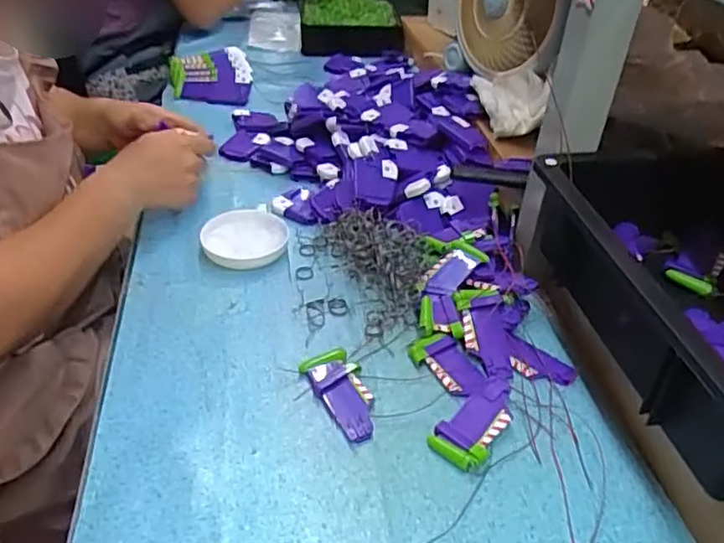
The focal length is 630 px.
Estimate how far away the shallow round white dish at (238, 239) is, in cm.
68.9
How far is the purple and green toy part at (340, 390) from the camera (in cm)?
52.5
